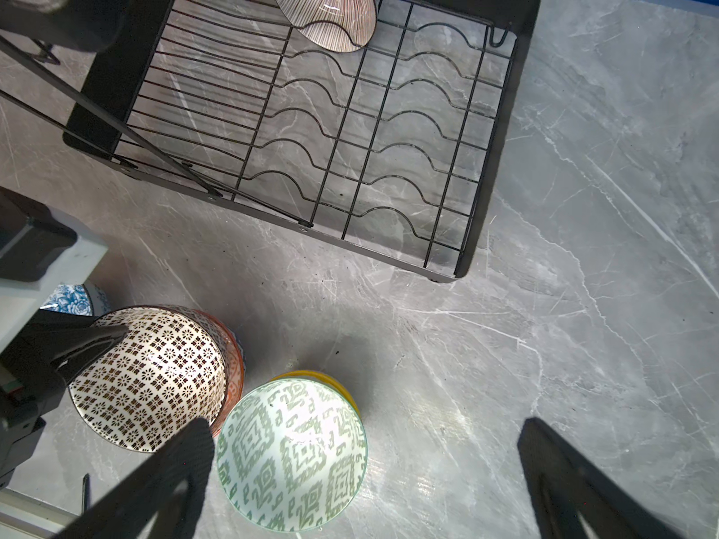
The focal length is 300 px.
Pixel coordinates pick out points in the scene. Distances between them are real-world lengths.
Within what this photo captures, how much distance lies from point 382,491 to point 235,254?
0.284 m

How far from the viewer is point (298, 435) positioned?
0.964 feet

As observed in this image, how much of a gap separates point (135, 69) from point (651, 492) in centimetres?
68.8

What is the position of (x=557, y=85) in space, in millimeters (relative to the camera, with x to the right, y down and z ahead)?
(232, -202, 340)

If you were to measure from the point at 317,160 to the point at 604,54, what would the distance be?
0.359 metres

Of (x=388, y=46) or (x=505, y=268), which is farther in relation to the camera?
(x=388, y=46)

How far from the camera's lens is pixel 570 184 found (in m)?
0.329

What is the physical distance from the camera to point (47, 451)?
13.61 inches

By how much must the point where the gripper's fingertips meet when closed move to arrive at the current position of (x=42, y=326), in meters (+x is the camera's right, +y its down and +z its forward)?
(-0.202, -0.014, 0.104)

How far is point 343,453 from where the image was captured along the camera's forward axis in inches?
11.01

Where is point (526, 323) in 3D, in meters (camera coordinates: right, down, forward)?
(0.180, 0.054, 0.320)

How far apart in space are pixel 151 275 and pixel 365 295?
0.245 meters

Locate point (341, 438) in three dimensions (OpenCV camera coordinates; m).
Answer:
(-0.016, 0.145, 0.284)

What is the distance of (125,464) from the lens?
13.34 inches

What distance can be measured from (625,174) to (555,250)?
0.379ft

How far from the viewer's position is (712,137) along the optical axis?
1.058ft

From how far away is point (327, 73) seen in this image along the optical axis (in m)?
0.356

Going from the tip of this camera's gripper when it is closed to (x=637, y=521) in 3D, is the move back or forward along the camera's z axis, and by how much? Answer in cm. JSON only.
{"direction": "back", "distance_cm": 3.6}

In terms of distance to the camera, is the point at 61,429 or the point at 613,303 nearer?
the point at 613,303

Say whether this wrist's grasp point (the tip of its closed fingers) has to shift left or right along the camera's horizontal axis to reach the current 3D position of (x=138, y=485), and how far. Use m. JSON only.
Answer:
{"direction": "left", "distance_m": 0.049}

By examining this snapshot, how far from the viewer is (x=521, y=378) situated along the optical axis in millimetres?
315

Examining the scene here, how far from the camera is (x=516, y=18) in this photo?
12.12 inches

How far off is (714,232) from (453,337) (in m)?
0.304

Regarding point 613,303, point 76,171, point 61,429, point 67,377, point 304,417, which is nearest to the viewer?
point 67,377

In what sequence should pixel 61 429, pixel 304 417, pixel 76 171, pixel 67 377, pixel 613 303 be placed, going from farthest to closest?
pixel 76 171
pixel 61 429
pixel 613 303
pixel 304 417
pixel 67 377

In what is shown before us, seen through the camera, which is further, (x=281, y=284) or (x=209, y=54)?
(x=209, y=54)

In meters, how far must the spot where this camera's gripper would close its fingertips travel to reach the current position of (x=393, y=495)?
0.279
